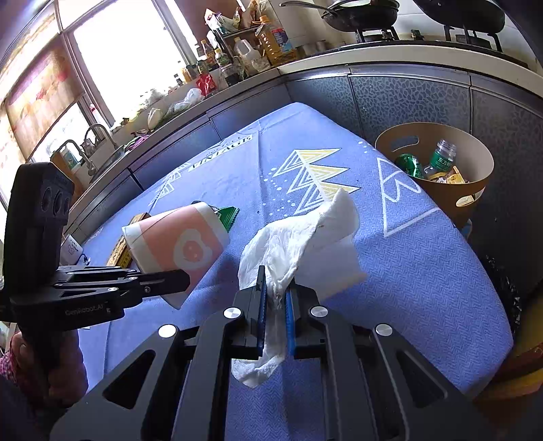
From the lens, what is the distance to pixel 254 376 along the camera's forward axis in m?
0.088

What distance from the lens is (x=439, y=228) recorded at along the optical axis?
0.126 metres

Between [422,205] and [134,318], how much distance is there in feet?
1.113

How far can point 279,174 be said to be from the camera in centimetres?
27.2

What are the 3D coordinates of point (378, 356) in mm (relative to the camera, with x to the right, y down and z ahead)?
(36, 46, 55)

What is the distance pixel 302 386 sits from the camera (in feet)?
0.344

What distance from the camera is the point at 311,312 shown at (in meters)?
0.078

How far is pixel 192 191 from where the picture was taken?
0.361 meters

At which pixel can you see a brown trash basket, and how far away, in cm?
(441, 193), 19.3 cm

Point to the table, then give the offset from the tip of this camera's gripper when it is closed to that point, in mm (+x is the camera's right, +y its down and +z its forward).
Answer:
[424, 271], offset (106, -2, -12)

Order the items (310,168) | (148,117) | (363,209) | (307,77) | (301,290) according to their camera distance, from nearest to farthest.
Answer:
1. (301,290)
2. (363,209)
3. (310,168)
4. (307,77)
5. (148,117)

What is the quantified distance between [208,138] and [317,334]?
839 mm

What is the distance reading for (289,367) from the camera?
11.7cm

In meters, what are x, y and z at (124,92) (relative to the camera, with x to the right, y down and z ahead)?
(-0.994, -0.867, 0.918)

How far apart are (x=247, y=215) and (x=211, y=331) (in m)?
0.180

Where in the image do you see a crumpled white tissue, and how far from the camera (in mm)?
(305, 244), 104 mm

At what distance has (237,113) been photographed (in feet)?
2.511

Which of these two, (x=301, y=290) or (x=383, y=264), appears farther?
(x=383, y=264)

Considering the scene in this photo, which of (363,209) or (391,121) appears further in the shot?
(391,121)

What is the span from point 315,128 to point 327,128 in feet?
0.083
